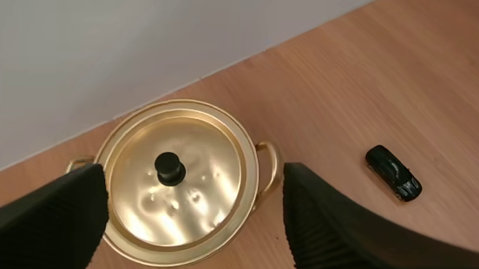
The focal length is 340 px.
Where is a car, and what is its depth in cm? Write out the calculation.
Location: (395, 173)
Endpoints: (384, 181), (403, 164)
Apparent size = √((403 − 384)² + (181 − 164)²) = 25 px
Physical size ≈ 2.9 cm
Distance from the camera = focal length × physical size ÷ apparent size = 340 × 2.9 ÷ 25 = 39.4 cm
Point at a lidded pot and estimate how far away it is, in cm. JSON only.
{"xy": [207, 240], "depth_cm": 30.2}
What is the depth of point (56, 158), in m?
0.439
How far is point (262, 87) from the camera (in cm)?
47.6
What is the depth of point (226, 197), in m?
0.321
